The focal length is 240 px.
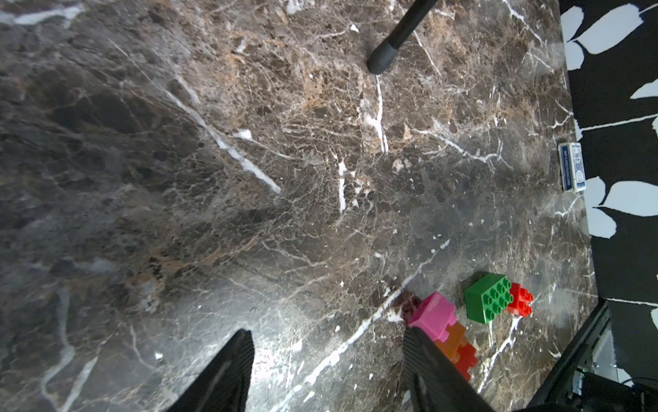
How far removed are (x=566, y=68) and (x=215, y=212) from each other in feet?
2.663

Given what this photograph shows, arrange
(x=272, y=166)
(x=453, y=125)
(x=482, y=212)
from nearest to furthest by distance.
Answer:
(x=272, y=166), (x=453, y=125), (x=482, y=212)

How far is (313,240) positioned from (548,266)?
1.541 ft

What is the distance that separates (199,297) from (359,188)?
0.137 meters

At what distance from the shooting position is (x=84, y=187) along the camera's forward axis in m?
0.113

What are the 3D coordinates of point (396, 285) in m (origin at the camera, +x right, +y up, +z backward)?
(0.062, -0.068, -0.223)

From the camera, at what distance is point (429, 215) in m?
0.256

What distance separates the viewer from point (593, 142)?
0.592m

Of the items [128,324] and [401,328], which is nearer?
[128,324]

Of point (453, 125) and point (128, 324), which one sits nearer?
point (128, 324)

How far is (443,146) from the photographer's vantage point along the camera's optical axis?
0.277 m

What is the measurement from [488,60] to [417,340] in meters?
0.413

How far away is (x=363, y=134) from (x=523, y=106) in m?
0.375

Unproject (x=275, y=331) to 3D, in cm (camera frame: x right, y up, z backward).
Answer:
(-3.6, -7.8, -16.0)

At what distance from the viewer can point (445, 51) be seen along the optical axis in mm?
290

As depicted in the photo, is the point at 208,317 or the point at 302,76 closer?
the point at 208,317

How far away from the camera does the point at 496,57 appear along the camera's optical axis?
36.4cm

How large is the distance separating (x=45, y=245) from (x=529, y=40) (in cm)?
68.0

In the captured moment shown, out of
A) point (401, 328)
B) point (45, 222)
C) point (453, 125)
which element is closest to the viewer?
point (45, 222)

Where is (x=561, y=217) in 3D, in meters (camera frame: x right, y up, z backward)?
(0.455, -0.021, -0.476)

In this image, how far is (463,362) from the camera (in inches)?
8.38

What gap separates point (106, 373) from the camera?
11.4 cm

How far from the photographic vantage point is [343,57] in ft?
0.671
